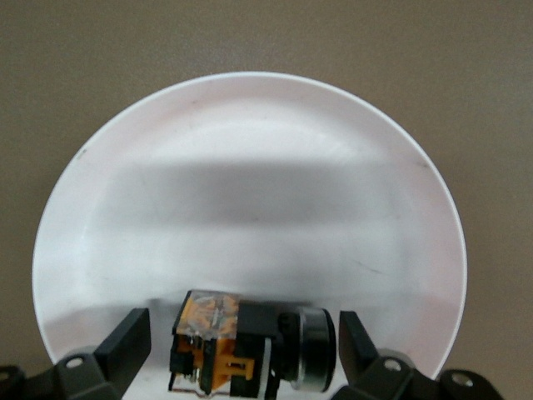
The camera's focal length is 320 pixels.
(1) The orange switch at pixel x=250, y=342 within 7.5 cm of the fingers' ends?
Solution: Yep.
